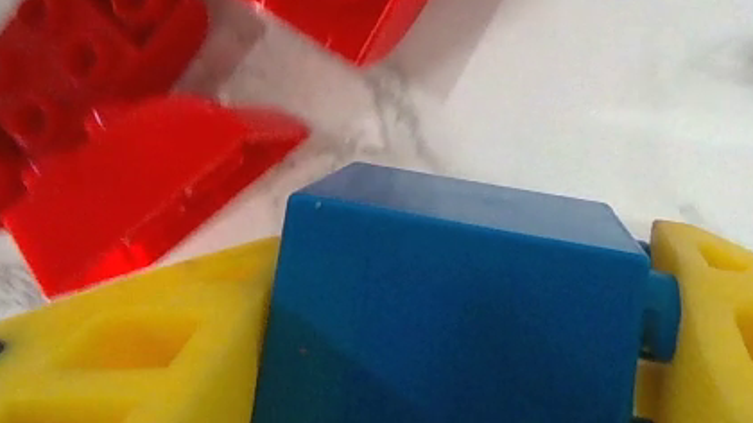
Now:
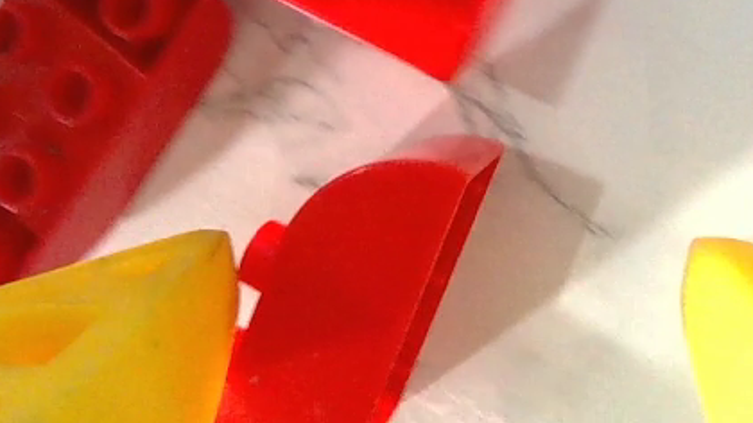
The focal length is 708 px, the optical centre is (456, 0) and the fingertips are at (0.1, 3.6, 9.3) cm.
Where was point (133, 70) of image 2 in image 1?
[129, 47]
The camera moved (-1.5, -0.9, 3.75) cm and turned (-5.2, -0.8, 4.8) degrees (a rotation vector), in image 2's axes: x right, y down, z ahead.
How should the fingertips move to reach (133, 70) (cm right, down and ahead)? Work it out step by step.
Same point in image 1: (129, 47)
Lens distortion: small
Corrected for the turn = (129, 47) rotated by (5.2, 0.8, -4.8) degrees = (144, 9)
Shift in y = 9 - 70 = -61 px
Pixels from centre = 9 - 0 = 9 px
Depth = (focal length * move down - pixels from centre * move ahead) / shift = (708 * (-0.9) - 9 * 3.75) / (-61) = (-637.2 - 33.75) / (-61) = -670.95 / (-61) = 11.0 cm
Right of the camera = (x - centre x) * depth / focal length = (133 - 456) * 11.0 / 708 = -5.0 cm
Down from the camera = (y - centre y) * depth / focal length = (70 - 0) * 11.0 / 708 = 1.1 cm
Offset = (right, down, depth) - fingertips = (-5.0, 1.1, 11.0) - (0.1, 3.6, 9.3) = (-5.1, -2.5, 1.7) cm
Would the fingertips close on that exact spot? no
